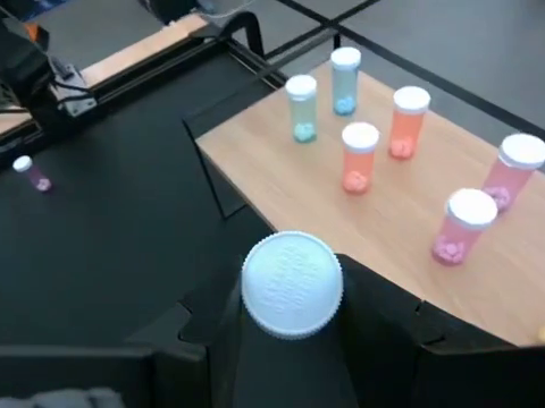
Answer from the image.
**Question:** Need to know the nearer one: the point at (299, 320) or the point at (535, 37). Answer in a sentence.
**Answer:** Measured from the camera, the closer of the point at (299, 320) and the point at (535, 37) is the point at (299, 320).

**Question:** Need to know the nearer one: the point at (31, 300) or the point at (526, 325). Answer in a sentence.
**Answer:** Measured from the camera, the closer of the point at (31, 300) and the point at (526, 325) is the point at (526, 325).

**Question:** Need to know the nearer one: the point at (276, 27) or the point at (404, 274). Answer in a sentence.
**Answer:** Measured from the camera, the closer of the point at (276, 27) and the point at (404, 274) is the point at (404, 274).

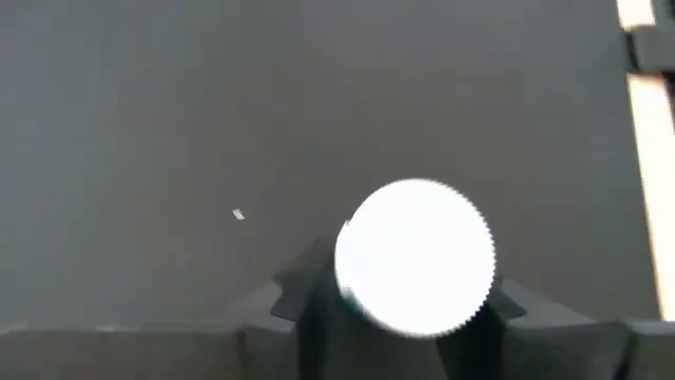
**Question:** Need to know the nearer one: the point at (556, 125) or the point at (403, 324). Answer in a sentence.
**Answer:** Measured from the camera, the closer of the point at (556, 125) and the point at (403, 324) is the point at (403, 324).

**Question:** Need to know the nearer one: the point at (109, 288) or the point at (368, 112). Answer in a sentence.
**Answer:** Measured from the camera, the closer of the point at (109, 288) and the point at (368, 112) is the point at (109, 288).

